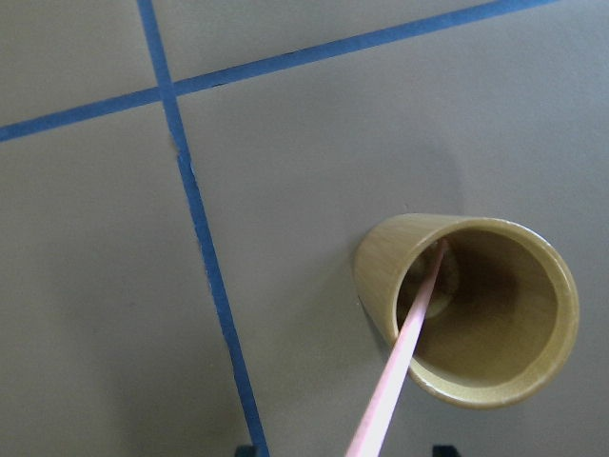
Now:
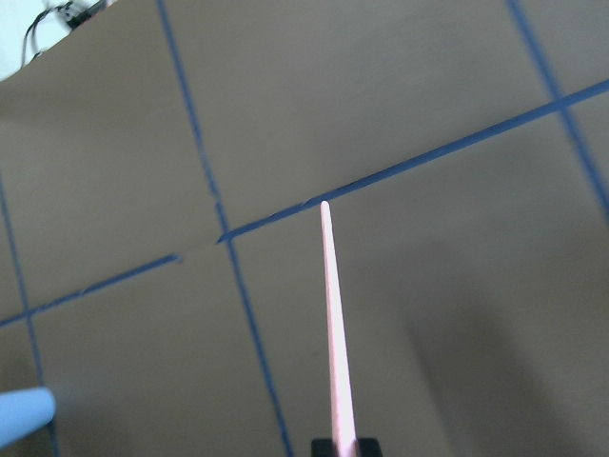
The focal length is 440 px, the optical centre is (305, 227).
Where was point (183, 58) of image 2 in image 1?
out of view
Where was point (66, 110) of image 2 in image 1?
out of view
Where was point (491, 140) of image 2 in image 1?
[134, 122]
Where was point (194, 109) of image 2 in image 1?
out of view
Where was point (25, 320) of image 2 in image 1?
out of view
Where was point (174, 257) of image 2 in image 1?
out of view
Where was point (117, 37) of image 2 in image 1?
out of view
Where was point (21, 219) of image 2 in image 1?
out of view
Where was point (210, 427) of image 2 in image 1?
out of view
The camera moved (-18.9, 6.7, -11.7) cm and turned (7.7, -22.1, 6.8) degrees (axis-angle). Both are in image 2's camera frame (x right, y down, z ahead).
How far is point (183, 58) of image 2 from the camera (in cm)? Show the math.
Match in image 1: out of view, so can't triangulate
Depth ~ 58.9 cm
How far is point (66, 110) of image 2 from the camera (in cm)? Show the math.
Match in image 1: out of view, so can't triangulate
Depth ~ 66.3 cm
